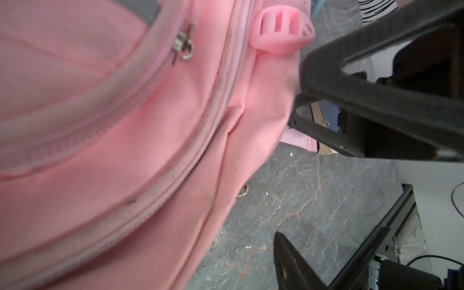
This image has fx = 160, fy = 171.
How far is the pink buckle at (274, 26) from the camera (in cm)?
9.9
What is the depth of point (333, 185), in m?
0.232
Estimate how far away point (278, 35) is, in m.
0.098
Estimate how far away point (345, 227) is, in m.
0.234
